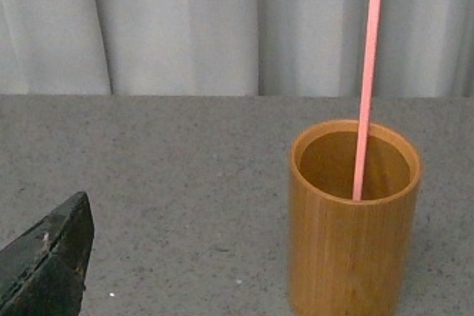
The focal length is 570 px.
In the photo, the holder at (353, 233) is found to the right of the gripper.
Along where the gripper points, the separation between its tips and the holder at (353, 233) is 0.168m.
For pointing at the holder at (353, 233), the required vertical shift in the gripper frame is down.
